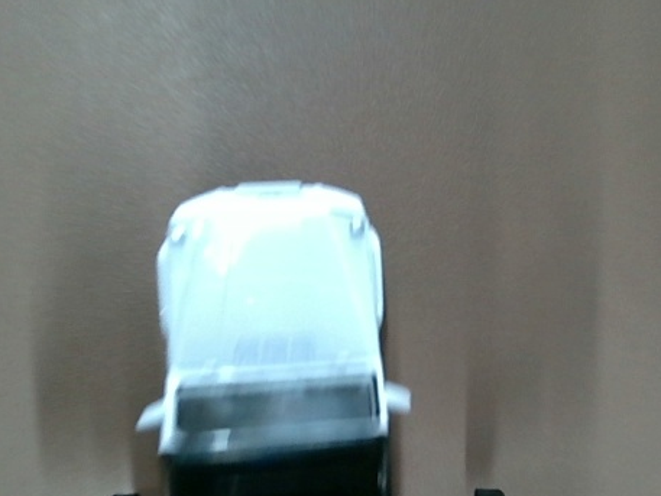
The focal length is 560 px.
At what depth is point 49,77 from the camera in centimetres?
14.7

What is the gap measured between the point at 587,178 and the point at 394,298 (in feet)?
0.210

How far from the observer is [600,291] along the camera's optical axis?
156 millimetres

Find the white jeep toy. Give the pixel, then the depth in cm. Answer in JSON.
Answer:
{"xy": [274, 372], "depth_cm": 12.3}

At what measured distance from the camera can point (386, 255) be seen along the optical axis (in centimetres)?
15.2

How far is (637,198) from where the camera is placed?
0.515ft

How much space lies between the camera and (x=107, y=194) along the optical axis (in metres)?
0.147

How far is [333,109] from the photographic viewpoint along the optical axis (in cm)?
15.1

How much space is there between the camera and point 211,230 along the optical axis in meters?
0.130

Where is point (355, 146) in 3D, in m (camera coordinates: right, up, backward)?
(0.007, 0.027, -0.152)

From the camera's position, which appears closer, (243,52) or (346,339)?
(346,339)

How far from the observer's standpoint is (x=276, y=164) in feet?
0.493

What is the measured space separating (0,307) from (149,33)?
0.262 ft

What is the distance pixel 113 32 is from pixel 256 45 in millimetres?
36

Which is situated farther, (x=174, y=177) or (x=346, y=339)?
(x=174, y=177)

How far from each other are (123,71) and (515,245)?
11.3cm

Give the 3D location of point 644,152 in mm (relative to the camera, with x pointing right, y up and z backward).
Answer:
(89, 27, -157)
